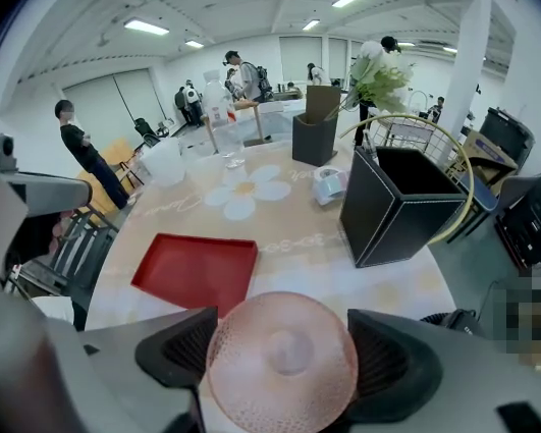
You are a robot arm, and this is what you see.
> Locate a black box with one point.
(x=397, y=211)
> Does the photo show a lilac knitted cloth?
Nope.
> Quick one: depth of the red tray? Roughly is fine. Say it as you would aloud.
Eight inches.
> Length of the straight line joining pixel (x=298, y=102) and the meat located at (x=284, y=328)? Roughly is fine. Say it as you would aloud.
No meat visible.
